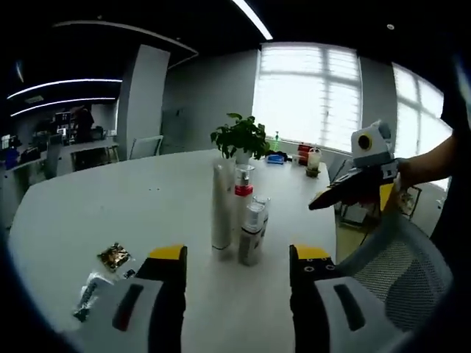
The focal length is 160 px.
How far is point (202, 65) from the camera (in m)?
2.70
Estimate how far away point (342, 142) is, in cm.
193.0
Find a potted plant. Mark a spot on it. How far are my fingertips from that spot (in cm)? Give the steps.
Where the fingertips would meet: pixel (235, 236), depth: about 12.4 cm
Potted plant: pixel (243, 139), depth: about 92.4 cm
Ahead = object depth - fingertip depth = 92.4 - 12.4 = 80.0 cm
Right of the fingertips: about 3.0 cm
Down from the fingertips: about -27.3 cm
Distance = sqrt(ahead^2 + right^2 + down^2) = sqrt(80.0^2 + 3.0^2 + (-27.3)^2) = 84.6 cm
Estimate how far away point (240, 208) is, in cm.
28.4
